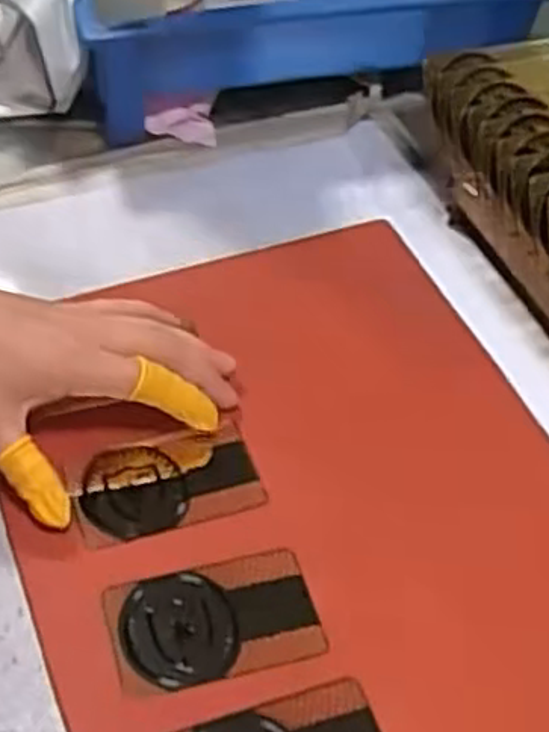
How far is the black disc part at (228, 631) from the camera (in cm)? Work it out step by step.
Endpoints: (112, 650), (312, 598)
Actual size ≈ 8.7 cm
Size in pixels = √((312 − 112)² + (650 − 598)²) = 207 px
Focal length ≈ 1000 px
Depth = focal length × actual size / size in pixels = 1000 × 8.7 / 207 = 42.0 cm
